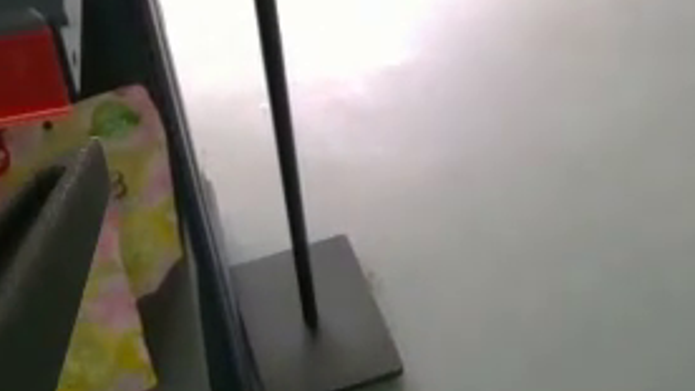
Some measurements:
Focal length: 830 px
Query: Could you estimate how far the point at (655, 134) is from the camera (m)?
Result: Roughly 1.69 metres from the viewpoint.
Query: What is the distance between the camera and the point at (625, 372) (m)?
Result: Depth: 1.33 metres.
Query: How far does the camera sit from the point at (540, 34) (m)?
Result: It's about 1.90 metres away.
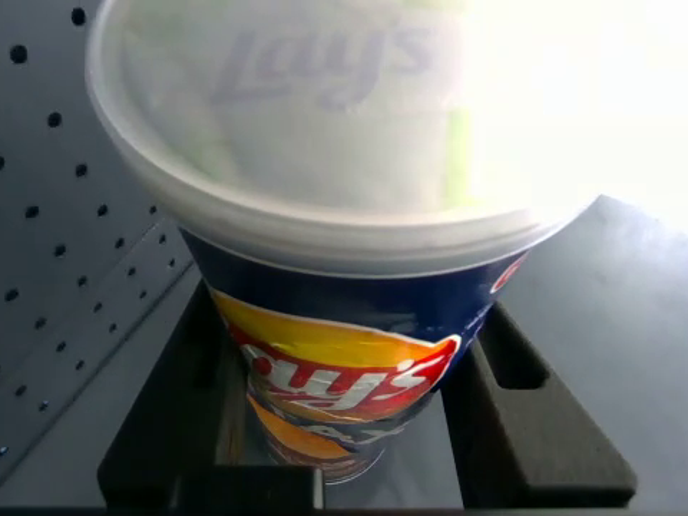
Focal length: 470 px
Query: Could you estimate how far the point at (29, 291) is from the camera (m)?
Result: Roughly 0.19 metres from the viewpoint.
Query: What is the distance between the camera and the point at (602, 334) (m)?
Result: Depth: 0.28 metres.
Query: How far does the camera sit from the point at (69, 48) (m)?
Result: It's about 0.17 metres away.
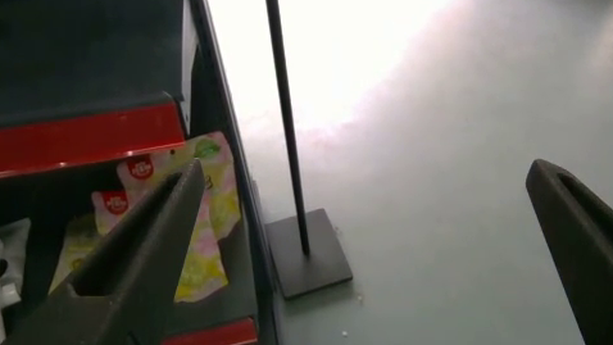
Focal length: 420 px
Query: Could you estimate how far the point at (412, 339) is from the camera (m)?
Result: Roughly 1.17 metres from the viewpoint.
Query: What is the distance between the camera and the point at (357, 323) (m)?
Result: Depth: 1.21 metres.
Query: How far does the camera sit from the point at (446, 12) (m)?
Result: It's about 2.44 metres away.
